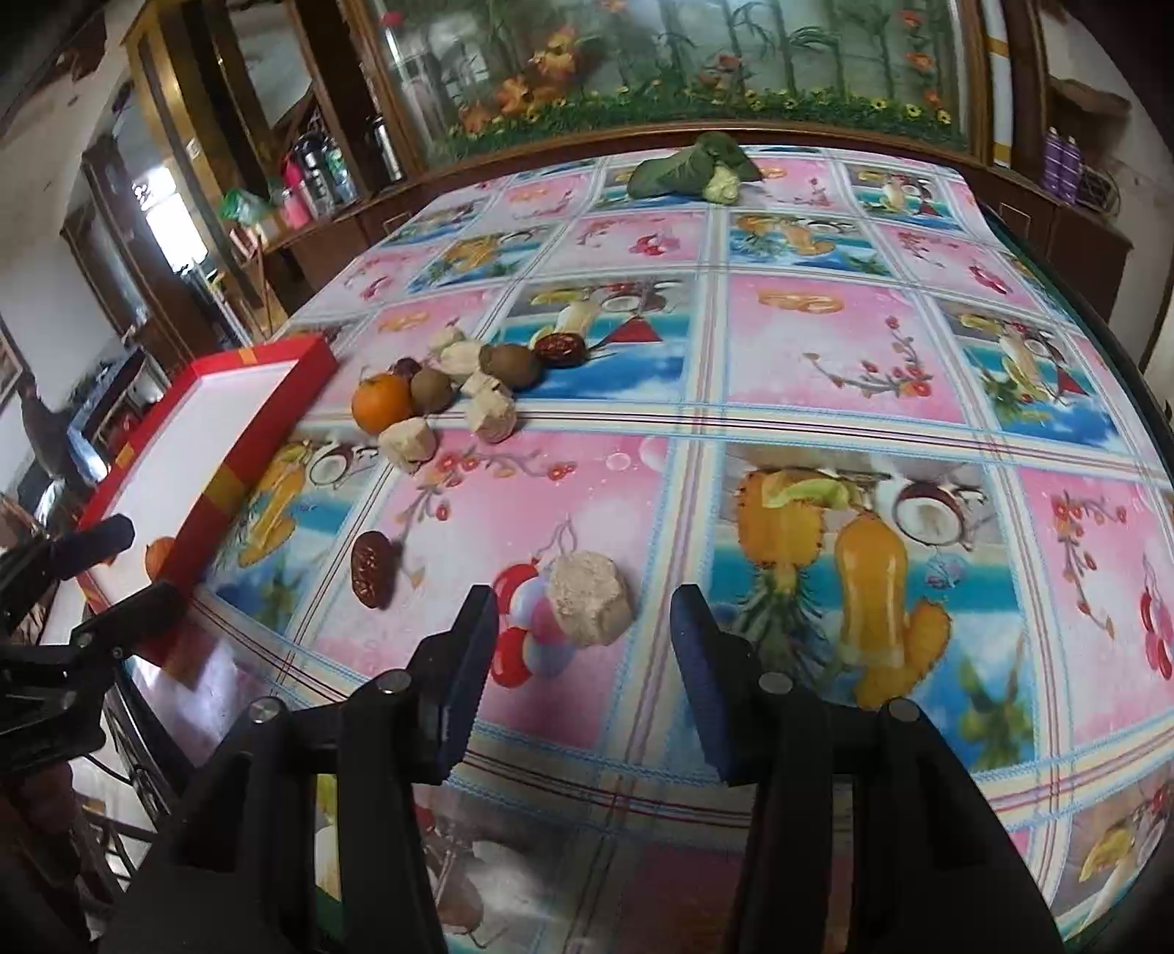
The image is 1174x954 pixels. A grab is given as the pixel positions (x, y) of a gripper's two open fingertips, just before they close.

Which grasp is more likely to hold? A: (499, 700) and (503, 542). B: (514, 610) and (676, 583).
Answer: B

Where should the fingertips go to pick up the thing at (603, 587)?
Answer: [[529, 636], [656, 576]]

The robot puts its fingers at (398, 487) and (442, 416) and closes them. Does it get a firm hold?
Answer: Yes

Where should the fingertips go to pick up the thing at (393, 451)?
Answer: [[373, 477], [451, 421]]

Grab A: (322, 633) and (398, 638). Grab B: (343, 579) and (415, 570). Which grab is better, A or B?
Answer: B

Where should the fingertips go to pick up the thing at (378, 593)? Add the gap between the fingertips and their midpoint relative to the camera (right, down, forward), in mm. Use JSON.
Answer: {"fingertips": [[346, 574], [412, 570]], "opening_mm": 35, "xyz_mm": [-83, 36, 168]}

